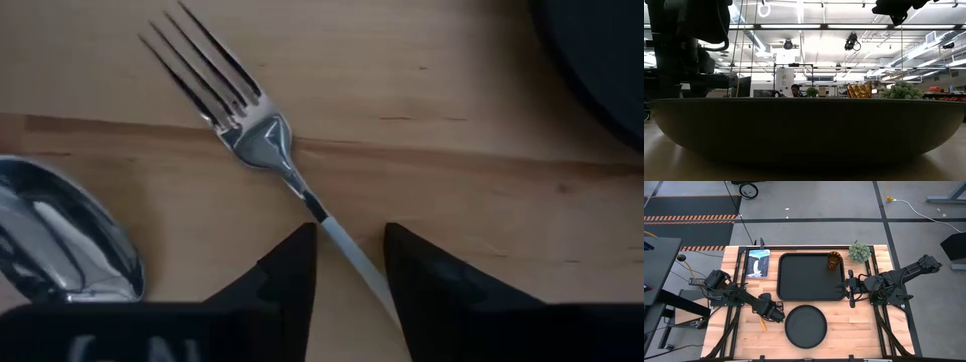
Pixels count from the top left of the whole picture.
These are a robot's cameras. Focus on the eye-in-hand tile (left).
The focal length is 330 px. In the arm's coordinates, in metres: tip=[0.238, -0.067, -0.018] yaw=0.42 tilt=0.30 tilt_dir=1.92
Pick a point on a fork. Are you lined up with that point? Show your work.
Fork: pixel (263, 141)
Going straight down, the gripper lands at: (354, 240)
Gap right in the picture ≈ -0.029 m
Gap up in the picture ≈ 0.033 m
Picture right, in the arm's axes = (cos(yaw), sin(yaw)) = (cos(0.42), sin(0.42)) = (0.913, 0.408)
Picture up, in the arm's axes = (-sin(yaw), cos(yaw)) = (-0.408, 0.913)
Move = gap right · picture right + gap up · picture up = -0.029 · (0.913, 0.408) + 0.033 · (-0.408, 0.913) = (-0.040, 0.018) m
Goal = tip + move = (0.238, -0.067) + (-0.040, 0.018) = (0.198, -0.049) m
Distance to move = √((-0.040)² + 0.018²) = 0.044 m
Lined up (within 0.02 m)? 0.044 ≥ 0.02, so no
